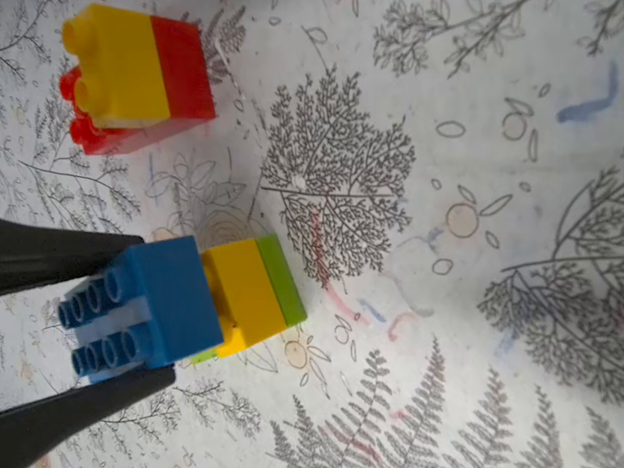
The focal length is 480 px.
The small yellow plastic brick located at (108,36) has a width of 24 mm.
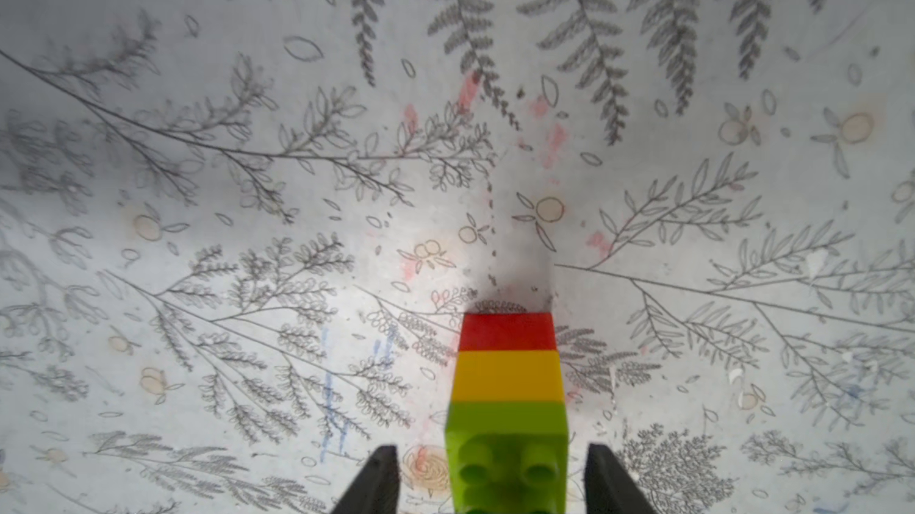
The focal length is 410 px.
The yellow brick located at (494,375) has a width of 15 mm.
